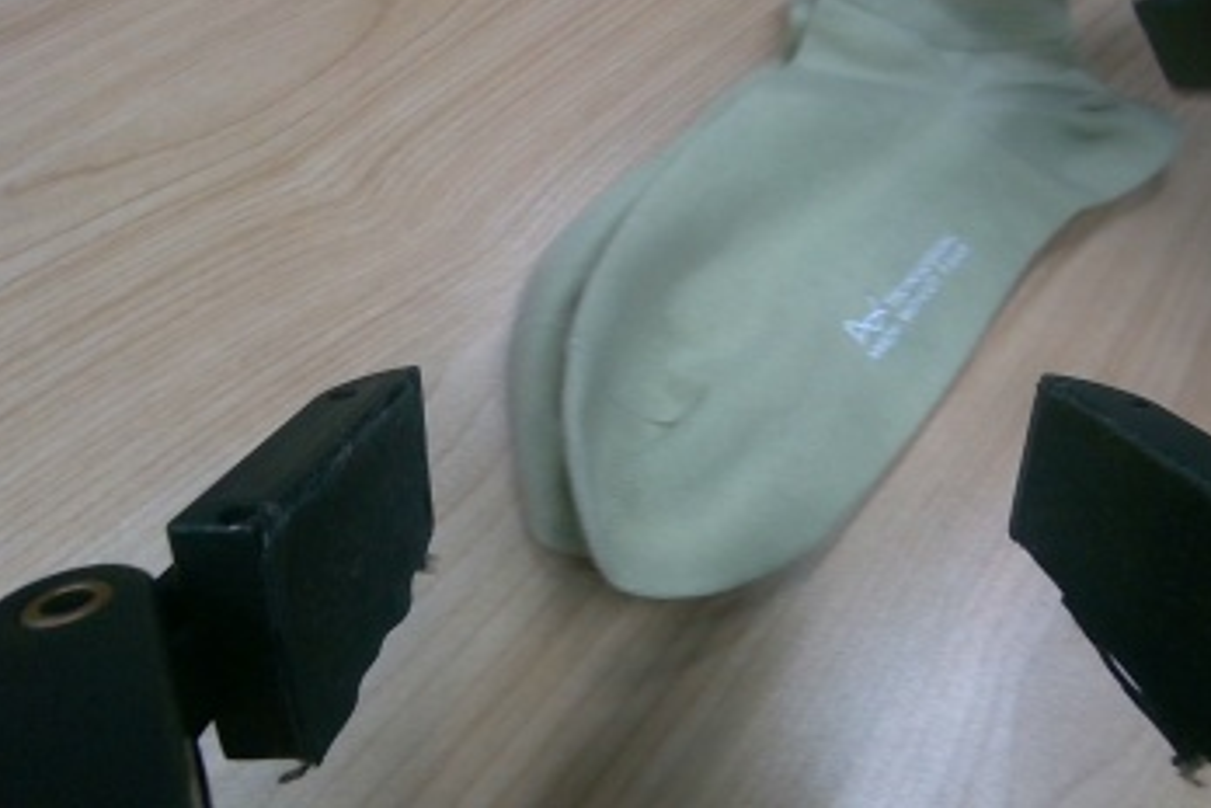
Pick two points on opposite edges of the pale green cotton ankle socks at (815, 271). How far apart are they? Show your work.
Physical span ≈ 8.0 cm
Opposite edges: (672, 143), (947, 389)
Apparent span = √((947 - 672)² + (389 - 143)²) = 369 px
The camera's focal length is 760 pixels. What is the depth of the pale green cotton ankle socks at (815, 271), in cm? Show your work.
Depth = focal length · physical span / apparent span = 760 · 8.0 / 369 = 16.5 cm
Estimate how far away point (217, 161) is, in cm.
16.8
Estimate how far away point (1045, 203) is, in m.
0.188
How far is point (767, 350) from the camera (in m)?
0.158
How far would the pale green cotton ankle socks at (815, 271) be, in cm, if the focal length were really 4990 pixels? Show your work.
Depth = focal length · physical span / apparent span = 4990 · 8.0 / 369 = 108.2 cm
